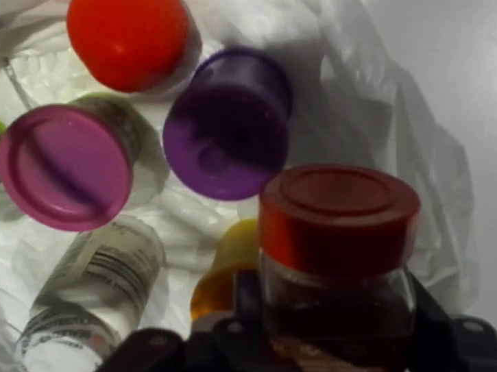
Is the purple cup's width under 0.1 m?
Answer:
Yes.
Length of the straight line joining the purple cup at (227, 137) and the red-capped jar at (337, 237), in metres?
Answer:
They're about 0.068 m apart.
I'm trying to tell which is farther from the camera, the purple cup or the red-capped jar.
Answer:
The purple cup is more distant.
